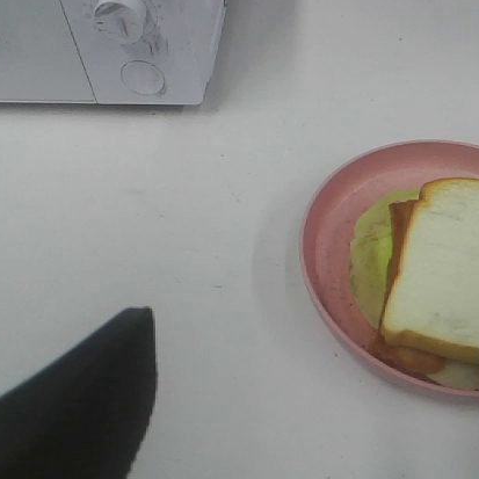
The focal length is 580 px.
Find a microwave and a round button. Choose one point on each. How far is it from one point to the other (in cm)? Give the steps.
Microwave: pixel (60, 21), depth ≈ 45.1 cm
Round button: pixel (143, 77), depth ≈ 48.9 cm
Offset across the image ≈ 6.1 cm
Depth offset = 48.9 - 45.1 = 3.8 cm
Distance = √(offset across the image² + depth offset²) = √(6.1² + 3.8²) = 7.2 cm
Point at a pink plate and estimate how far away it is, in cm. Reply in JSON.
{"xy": [385, 169], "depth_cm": 46.3}
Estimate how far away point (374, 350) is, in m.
0.361
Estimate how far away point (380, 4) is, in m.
0.654
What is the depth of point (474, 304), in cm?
34.4
